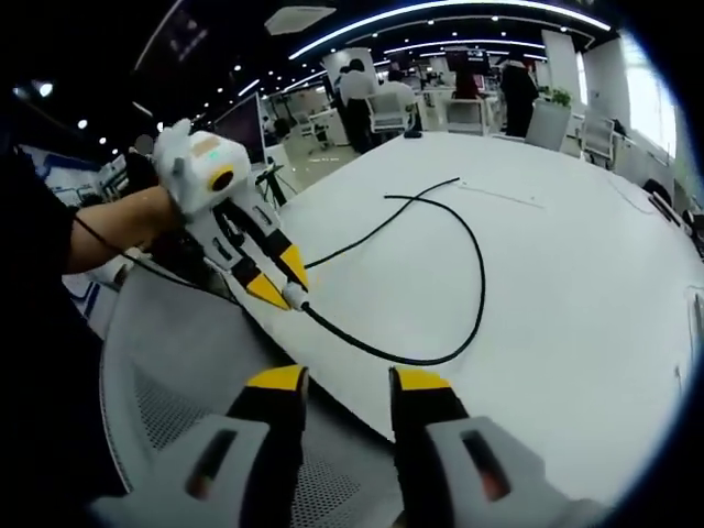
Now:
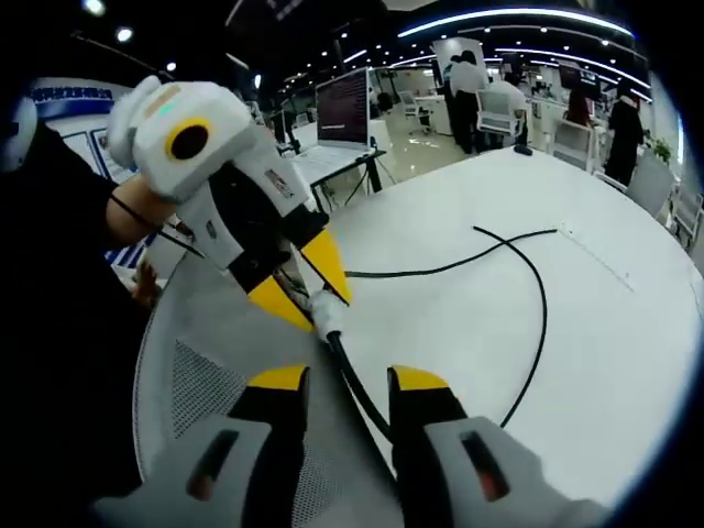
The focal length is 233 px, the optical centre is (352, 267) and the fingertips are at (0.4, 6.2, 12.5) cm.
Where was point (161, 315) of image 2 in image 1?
[115, 338]
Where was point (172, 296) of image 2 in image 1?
[123, 317]
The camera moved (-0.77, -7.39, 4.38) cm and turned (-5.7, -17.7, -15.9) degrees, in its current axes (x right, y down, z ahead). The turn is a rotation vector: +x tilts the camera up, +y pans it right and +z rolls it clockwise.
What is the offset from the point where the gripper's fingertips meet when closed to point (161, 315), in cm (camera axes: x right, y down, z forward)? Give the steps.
Match in image 1: (115, 338)
Lens distortion: too large to triangulate
Depth by eye ~ 17.4 cm
Right of the camera ~ -19.6 cm
Down from the camera ~ 4.9 cm
From the fingertips = (right, down, depth) - fingertips = (-19.6, 4.9, 17.4) - (0.4, 6.2, 12.5) = (-20.0, -1.3, 4.9) cm
If I closed now, would that point be between the fingertips? no
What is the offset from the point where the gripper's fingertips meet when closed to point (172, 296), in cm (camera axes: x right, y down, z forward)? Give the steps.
Match in image 1: (123, 317)
Lens distortion: too large to triangulate
Depth by eye ~ 20.1 cm
Right of the camera ~ -20.2 cm
Down from the camera ~ 3.3 cm
From the fingertips = (right, down, depth) - fingertips = (-20.2, 3.3, 20.1) - (0.4, 6.2, 12.5) = (-20.6, -2.9, 7.6) cm
If I closed now, would that point be between the fingertips? no
